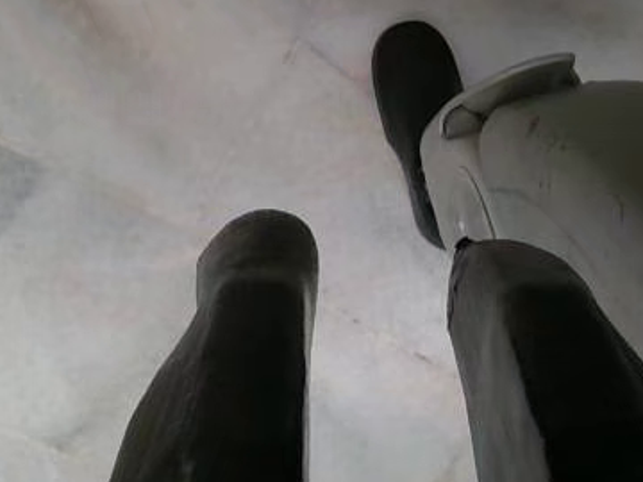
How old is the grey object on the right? Can't tell from the photo
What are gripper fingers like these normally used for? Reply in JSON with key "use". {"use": "grasping and holding objects"}
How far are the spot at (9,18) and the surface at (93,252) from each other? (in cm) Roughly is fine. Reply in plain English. Roughly 22 cm.
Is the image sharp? No, the image looks rather soft and low in detail.
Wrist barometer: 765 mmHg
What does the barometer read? 765 mmHg
